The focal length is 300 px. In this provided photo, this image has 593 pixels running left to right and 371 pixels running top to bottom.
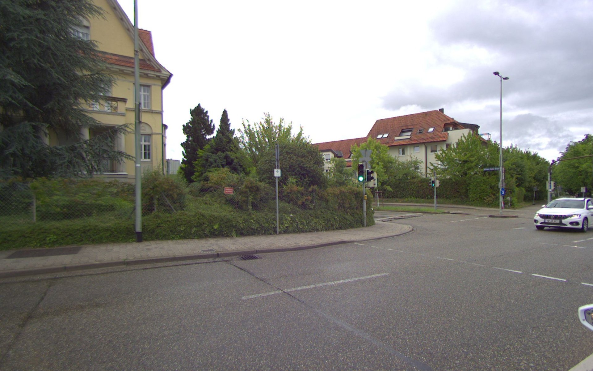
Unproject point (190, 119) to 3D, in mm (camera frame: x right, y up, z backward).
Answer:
(-7871, 4739, -22031)

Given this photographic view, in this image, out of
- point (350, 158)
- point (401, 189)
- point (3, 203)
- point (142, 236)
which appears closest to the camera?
point (142, 236)

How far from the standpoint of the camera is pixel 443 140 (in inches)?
1779

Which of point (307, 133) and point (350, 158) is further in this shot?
point (350, 158)

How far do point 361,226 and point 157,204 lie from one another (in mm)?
8383

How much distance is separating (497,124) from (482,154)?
1550 cm

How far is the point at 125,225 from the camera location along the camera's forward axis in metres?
8.32

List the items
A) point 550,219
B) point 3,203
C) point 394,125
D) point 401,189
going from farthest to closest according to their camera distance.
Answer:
1. point 394,125
2. point 401,189
3. point 550,219
4. point 3,203

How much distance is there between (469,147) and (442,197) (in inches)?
262

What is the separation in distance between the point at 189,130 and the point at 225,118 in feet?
12.2

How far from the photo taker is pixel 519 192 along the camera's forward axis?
47.5 meters

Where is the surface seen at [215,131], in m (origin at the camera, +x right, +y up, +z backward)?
(-5.52, 3.56, -20.15)

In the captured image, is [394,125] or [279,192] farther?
[394,125]

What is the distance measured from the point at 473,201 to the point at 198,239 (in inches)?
1387

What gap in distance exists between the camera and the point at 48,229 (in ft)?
24.7

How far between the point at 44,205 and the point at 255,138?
9.93 m

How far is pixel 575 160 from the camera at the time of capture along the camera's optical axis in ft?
156

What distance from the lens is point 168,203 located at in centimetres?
908

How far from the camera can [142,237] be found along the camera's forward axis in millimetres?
8506

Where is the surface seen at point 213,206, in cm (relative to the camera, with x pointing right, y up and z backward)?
(-306, -66, -1088)

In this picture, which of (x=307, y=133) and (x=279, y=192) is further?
(x=307, y=133)

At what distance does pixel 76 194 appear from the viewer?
8.63 m

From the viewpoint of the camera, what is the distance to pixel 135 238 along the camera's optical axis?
8282 millimetres
